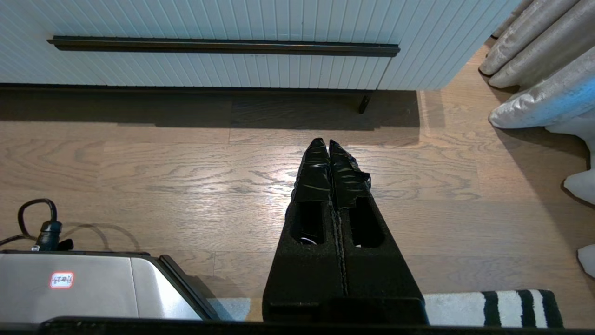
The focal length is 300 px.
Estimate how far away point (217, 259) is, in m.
0.674
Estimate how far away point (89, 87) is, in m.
0.728
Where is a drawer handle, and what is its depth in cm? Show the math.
Position in the image: (223, 45)
Edges: (48, 43), (399, 50)
Span in the image = √((399 - 48)² + (50 - 43)²) = 351 px
True span ≈ 59.7 cm
Depth = focal length × true span / span in the image = 300 × 59.7 / 351 = 51.0 cm
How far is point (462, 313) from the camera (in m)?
0.633
